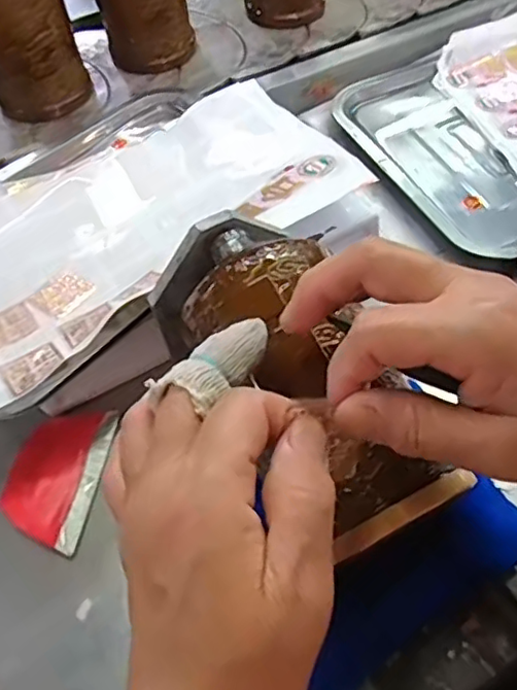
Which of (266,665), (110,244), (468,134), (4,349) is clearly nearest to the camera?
(266,665)

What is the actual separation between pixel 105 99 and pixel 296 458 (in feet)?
1.70

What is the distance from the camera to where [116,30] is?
0.61 meters

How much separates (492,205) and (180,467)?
16.28 inches

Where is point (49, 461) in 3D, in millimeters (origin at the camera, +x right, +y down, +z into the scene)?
(-132, 73, 417)

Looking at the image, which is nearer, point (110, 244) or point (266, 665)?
point (266, 665)

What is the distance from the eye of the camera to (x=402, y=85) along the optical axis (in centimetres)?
61.3

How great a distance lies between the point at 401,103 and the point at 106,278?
1.174 feet

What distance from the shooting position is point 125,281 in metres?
0.43

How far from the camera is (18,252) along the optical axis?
472 millimetres

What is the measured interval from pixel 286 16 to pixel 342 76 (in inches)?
4.42

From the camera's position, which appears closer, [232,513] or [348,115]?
[232,513]

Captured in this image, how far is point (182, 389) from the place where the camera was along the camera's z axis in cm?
23.3

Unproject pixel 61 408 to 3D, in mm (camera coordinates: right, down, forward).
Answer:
(-131, 41, 435)

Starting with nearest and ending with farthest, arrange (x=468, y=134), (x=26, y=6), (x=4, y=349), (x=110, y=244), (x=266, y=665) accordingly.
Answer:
(x=266, y=665)
(x=4, y=349)
(x=110, y=244)
(x=26, y=6)
(x=468, y=134)

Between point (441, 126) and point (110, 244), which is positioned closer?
point (110, 244)

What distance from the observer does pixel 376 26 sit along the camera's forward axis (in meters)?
0.66

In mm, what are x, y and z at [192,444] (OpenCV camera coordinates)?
(-22, 33, 220)

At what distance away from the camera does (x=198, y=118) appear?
20.76 inches

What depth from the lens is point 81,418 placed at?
16.94 inches

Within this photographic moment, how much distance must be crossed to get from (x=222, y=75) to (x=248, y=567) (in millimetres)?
558

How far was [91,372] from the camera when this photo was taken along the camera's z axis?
43.4 centimetres

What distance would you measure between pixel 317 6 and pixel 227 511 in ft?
2.15
